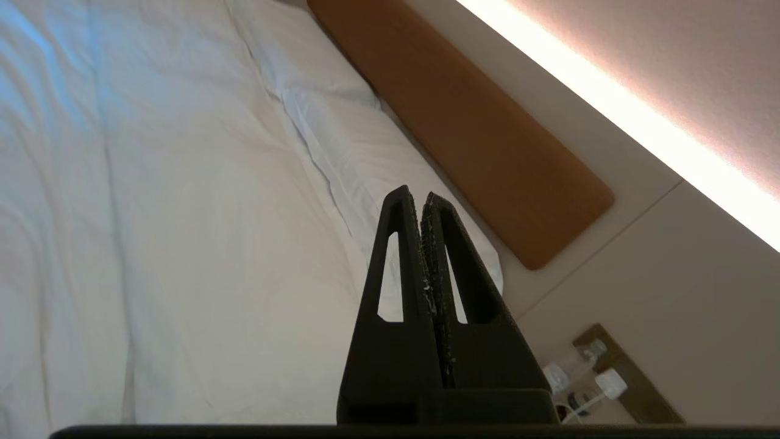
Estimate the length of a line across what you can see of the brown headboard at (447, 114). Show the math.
Actual span ≈ 32.3 cm
Opposite edges: (418, 140), (488, 78)
Span in the image = √((488 − 418)² + (140 − 78)²) = 94 px
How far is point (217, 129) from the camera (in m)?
0.975
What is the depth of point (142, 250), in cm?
62.9
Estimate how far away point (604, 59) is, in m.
0.997
